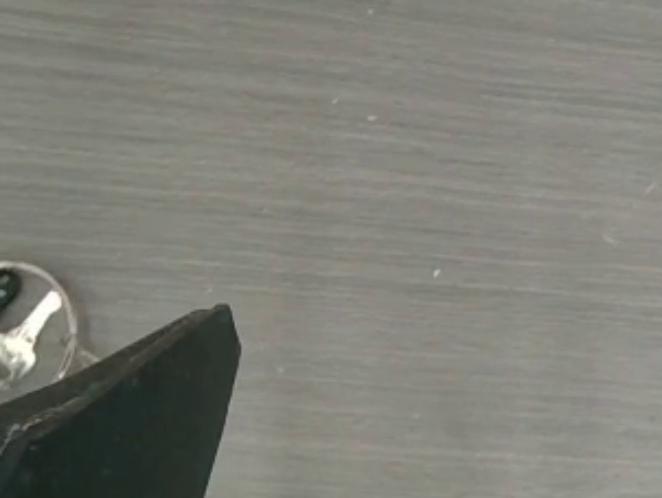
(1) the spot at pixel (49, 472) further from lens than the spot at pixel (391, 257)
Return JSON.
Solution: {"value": false}
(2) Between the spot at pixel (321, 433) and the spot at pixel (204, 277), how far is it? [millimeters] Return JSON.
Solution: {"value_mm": 95}
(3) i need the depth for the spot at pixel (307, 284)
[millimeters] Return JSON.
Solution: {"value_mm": 438}
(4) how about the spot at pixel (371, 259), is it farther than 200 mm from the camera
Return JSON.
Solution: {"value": true}
